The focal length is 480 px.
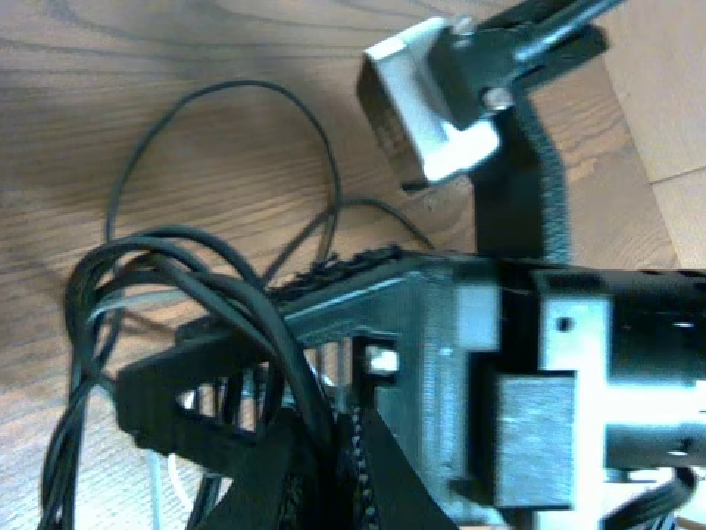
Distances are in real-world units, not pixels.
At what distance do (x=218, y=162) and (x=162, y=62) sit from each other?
0.256 ft

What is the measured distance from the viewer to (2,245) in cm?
24.6

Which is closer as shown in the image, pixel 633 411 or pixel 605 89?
pixel 633 411

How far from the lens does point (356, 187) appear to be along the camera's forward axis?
41.0 centimetres

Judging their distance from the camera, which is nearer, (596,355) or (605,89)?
(596,355)

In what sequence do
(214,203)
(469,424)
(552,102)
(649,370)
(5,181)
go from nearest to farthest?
(469,424) < (649,370) < (5,181) < (214,203) < (552,102)

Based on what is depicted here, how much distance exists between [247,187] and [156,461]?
18.9 cm

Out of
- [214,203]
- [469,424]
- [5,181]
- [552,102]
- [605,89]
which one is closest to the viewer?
[469,424]

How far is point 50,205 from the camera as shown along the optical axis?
0.264 metres

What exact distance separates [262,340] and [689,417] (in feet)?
0.343

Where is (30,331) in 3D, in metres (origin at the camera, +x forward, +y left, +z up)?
(0.245, 0.173, -0.036)

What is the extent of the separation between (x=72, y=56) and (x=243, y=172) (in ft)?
0.419

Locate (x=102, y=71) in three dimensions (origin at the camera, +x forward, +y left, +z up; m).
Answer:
(0.297, 0.161, 0.124)

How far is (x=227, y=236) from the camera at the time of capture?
1.075 ft

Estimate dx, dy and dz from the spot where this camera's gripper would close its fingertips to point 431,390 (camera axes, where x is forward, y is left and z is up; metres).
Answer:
(0.004, -0.022, 0.008)

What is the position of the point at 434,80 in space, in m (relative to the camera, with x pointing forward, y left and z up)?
(0.129, -0.022, 0.050)

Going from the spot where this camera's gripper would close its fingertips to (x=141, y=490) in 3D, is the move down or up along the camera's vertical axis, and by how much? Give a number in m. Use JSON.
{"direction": "down", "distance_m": 0.094}

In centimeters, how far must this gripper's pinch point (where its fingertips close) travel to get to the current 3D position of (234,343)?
2.8

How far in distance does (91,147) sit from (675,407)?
12.15 inches

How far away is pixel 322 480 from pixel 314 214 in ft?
1.005

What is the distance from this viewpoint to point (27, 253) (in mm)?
252

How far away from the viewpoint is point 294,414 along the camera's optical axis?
0.087m

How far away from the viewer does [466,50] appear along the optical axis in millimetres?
127

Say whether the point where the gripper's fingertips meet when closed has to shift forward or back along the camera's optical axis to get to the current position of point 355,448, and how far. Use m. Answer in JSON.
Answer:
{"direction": "back", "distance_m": 0.017}

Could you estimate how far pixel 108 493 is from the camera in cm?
25.2

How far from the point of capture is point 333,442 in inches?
3.32

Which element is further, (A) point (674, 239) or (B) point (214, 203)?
(A) point (674, 239)
